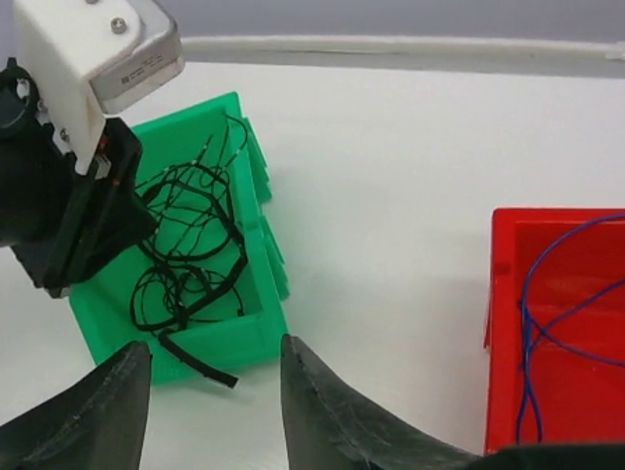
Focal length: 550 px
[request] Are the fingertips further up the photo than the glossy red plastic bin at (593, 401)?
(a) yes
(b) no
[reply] a
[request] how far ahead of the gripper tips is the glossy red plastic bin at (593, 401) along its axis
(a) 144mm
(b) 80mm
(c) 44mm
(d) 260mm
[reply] c
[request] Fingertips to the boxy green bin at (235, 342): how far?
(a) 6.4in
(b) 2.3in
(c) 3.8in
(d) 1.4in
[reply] a
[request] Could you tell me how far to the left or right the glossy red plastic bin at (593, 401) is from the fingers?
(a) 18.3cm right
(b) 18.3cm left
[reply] a
